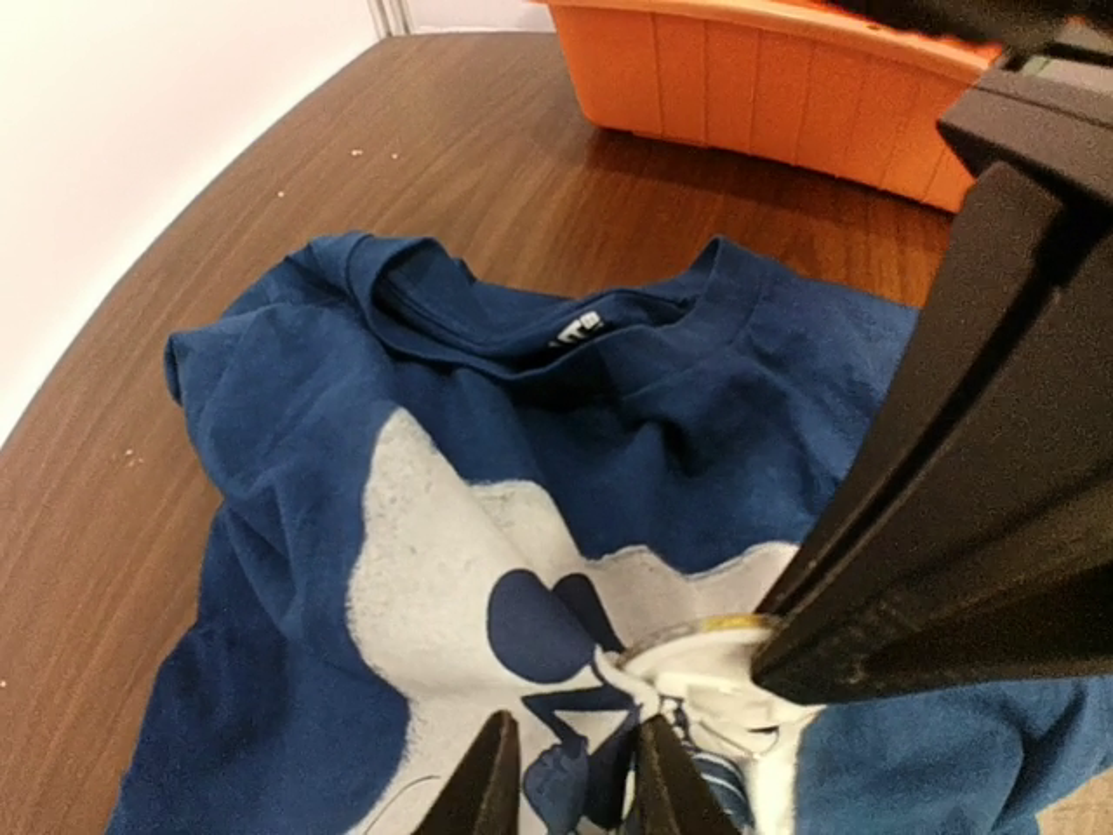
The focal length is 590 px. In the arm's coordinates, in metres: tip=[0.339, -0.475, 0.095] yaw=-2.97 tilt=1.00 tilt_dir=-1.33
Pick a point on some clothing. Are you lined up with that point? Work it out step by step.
Clothing: pixel (350, 425)
Going straight down, the gripper lands at: (579, 738)
Gap right in the picture ≈ -0.070 m
Gap up in the picture ≈ 0.085 m
Picture right, in the arm's axes = (cos(yaw), sin(yaw)) = (cos(-2.97), sin(-2.97)) = (-0.985, -0.171)
Picture up, in the arm's axes = (-sin(yaw), cos(yaw)) = (0.171, -0.985)
Move = gap right * picture right + gap up * picture up = -0.070 * (-0.985, -0.171) + 0.085 * (0.171, -0.985) = (0.083, -0.072) m
New position = tip + move = (0.339, -0.475) + (0.083, -0.072) = (0.422, -0.547) m
Distance to move = sqrt(0.083^2 + (-0.072)^2) = 0.110 m
Lined up (within 0.02 m)? 0.110 >= 0.02, so no
